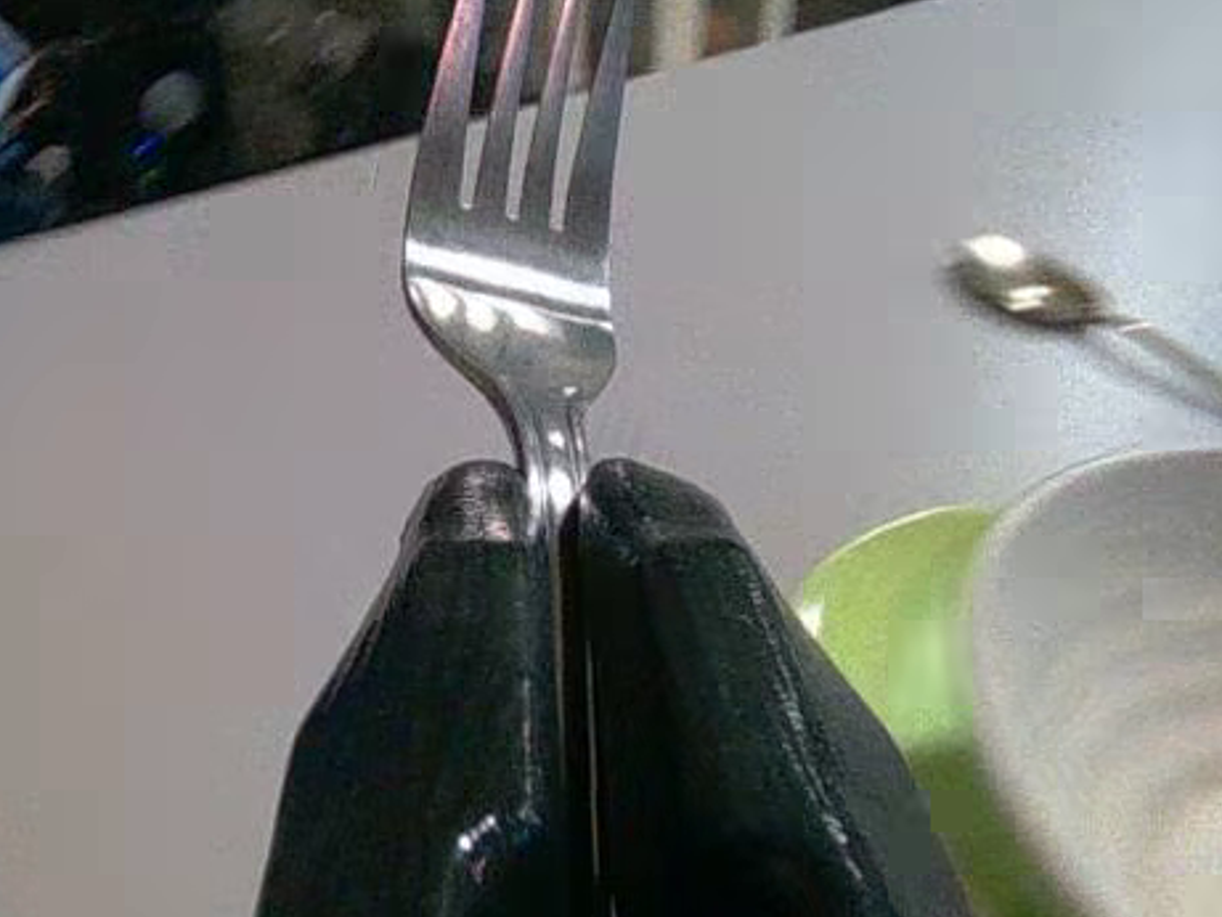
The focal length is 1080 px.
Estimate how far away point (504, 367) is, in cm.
11.6
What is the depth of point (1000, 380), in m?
0.37
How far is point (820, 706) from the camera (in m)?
0.06
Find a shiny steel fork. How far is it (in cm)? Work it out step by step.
Position in the image: (507, 282)
Edges: (408, 209), (607, 220)
Span in the image = √((607 − 408)² + (220 − 209)²) = 199 px
True span ≈ 2.4 cm
Distance from the camera = focal length × true span ÷ span in the image = 1080 × 2.4 ÷ 199 = 13.0 cm
